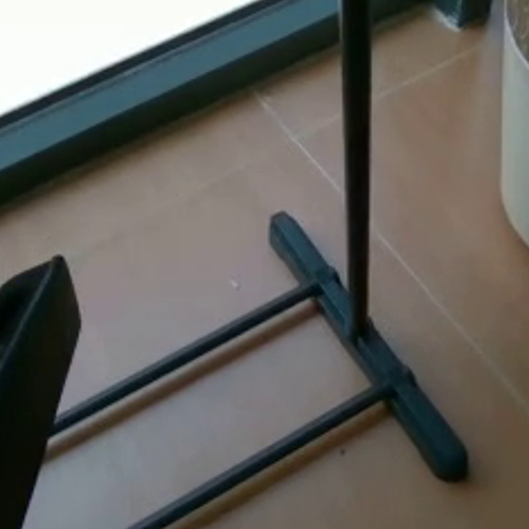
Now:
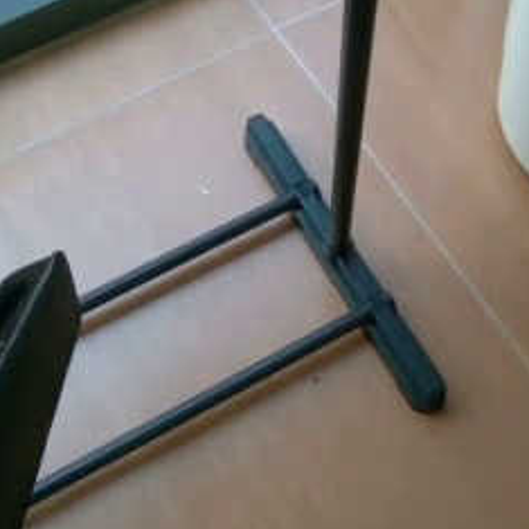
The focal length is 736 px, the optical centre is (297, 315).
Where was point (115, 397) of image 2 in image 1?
[153, 474]
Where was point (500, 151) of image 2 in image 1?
[509, 237]
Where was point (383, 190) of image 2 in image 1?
[404, 280]
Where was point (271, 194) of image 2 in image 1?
[294, 283]
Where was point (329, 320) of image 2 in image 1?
[352, 395]
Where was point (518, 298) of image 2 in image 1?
out of view
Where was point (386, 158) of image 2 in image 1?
[405, 253]
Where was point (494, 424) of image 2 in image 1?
[516, 489]
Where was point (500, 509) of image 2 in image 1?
out of view
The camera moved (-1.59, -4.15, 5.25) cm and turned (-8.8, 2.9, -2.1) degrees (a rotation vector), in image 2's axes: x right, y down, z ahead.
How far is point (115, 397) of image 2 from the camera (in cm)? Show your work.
In image 1: (153, 474)
Lens distortion: small
Corrected for the turn = (153, 474) rotated by (8.8, -2.9, 2.1) degrees = (114, 354)
Disparity in y = 354 - 397 = -43 px
Pixels from centre = 354 - 315 = 39 px
Depth = (focal length * move down - pixels from centre * move ahead) / disparity = (736 * (-4.15) - 39 * 5.25) / (-43) = (-3054.4 - 204.75) / (-43) = -3259.15 / (-43) = 75.8 cm
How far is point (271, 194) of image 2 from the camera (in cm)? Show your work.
In image 1: (294, 283)
Lens distortion: small
Corrected for the turn = (294, 283) rotated by (8.8, -2.9, 2.1) degrees = (260, 167)
Disparity in y = 167 - 194 = -27 px
Pixels from centre = 167 - 315 = -148 px
Depth = (focal length * move down - pixels from centre * move ahead) / disparity = (736 * (-4.15) - (-148) * 5.25) / (-27) = (-3054.4 - (-777)) / (-27) = -2277.4 / (-27) = 84.3 cm
